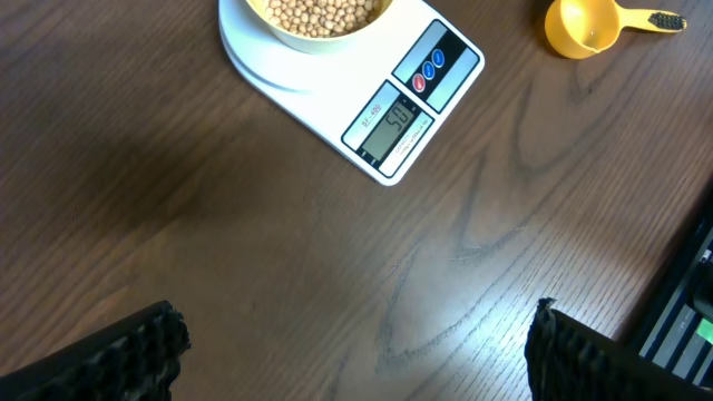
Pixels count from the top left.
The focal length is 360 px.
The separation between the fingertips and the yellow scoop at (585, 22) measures 15.0 in.
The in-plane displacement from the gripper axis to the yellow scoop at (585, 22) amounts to 8.4 in right and 2.9 in up.
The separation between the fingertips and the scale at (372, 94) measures 9.7 in.
